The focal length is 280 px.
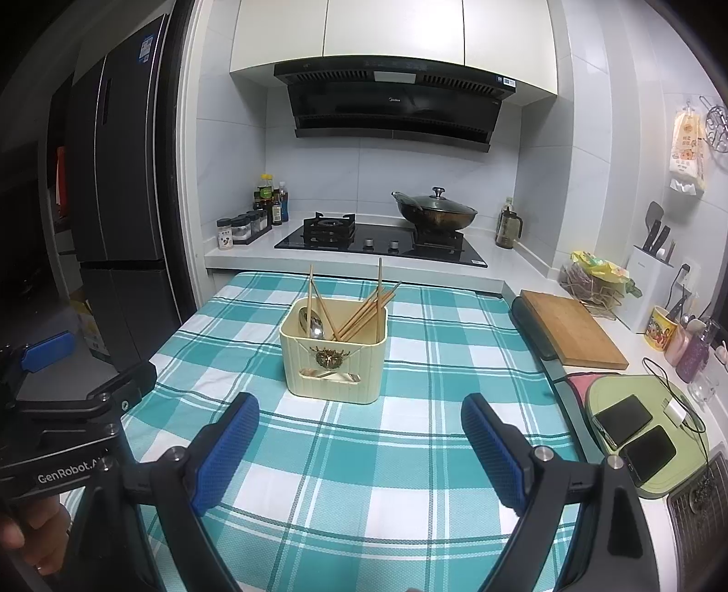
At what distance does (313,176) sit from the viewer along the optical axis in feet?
4.251

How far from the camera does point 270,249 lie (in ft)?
3.083

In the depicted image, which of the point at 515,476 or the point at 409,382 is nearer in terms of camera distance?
the point at 515,476

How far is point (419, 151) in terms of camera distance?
118.9cm

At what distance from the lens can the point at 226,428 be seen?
0.088 meters

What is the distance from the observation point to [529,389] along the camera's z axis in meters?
0.469

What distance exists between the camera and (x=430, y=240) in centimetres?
104.9

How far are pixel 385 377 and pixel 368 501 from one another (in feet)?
0.800

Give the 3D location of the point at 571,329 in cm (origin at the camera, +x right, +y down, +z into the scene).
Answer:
(49.1, 6.9, 52.9)

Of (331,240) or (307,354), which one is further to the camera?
(331,240)

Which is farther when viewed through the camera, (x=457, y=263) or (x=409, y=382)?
(x=457, y=263)

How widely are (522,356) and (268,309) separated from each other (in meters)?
0.635

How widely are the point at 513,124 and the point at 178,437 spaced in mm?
1645

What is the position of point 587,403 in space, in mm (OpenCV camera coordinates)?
(378, 170, 335)

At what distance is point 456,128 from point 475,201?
1.255 feet

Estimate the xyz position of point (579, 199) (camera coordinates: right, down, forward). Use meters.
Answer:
(0.756, -0.354, 0.733)

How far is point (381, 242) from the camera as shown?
1057 mm

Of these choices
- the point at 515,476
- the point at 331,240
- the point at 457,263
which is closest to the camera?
the point at 515,476

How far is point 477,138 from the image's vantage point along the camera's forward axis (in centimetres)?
103.5

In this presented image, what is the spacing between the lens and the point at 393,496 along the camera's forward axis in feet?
0.965

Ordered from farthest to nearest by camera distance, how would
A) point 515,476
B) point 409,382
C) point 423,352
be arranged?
point 423,352
point 409,382
point 515,476

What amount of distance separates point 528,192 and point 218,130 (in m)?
1.299

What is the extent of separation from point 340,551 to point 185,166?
1008 mm
